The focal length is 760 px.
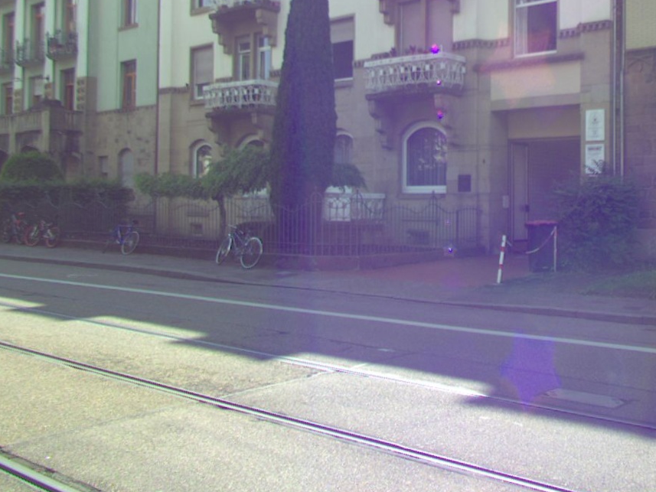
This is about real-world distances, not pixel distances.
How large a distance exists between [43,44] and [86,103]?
534 centimetres

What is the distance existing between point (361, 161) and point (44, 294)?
12.3m

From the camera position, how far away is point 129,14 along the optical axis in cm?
3428

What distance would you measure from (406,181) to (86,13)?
1953 cm

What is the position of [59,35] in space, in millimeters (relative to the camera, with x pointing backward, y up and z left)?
(-36702, 9509, 12248)

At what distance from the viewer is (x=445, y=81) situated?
20.3 metres

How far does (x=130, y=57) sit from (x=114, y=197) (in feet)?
21.9

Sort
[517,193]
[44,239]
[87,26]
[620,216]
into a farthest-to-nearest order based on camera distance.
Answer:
[87,26] → [44,239] → [517,193] → [620,216]

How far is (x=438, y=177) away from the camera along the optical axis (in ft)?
72.8

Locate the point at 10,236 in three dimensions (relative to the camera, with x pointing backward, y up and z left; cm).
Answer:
(-2786, 39, 1063)

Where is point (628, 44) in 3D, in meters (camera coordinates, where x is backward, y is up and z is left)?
(-17.53, 4.75, -7.30)

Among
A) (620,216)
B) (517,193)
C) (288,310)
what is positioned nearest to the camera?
(288,310)

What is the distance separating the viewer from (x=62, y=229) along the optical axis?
27666 millimetres

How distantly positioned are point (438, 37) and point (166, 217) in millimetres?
14240

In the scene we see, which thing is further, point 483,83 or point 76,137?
point 76,137

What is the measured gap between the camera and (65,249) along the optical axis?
24.5m

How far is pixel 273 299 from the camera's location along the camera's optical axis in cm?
1306

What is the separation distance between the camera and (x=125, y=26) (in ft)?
112

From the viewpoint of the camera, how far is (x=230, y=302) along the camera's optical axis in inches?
493

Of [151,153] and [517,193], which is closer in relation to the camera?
[517,193]

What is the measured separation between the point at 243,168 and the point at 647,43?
34.1ft

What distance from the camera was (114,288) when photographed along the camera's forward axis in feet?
49.2

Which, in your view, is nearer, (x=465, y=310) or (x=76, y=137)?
(x=465, y=310)
